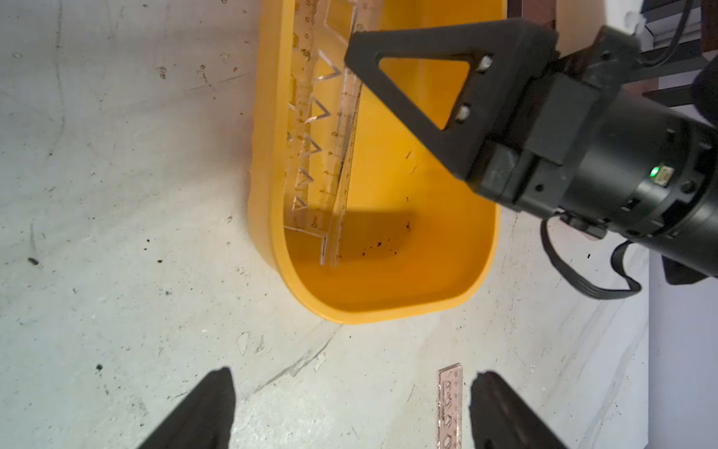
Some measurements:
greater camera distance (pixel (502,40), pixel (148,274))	pixel (148,274)
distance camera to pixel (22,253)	0.15 meters
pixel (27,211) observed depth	0.15 meters
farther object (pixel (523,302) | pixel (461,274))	pixel (523,302)
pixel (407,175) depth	0.27 meters
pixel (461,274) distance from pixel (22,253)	0.23 meters
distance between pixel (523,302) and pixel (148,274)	0.36 meters
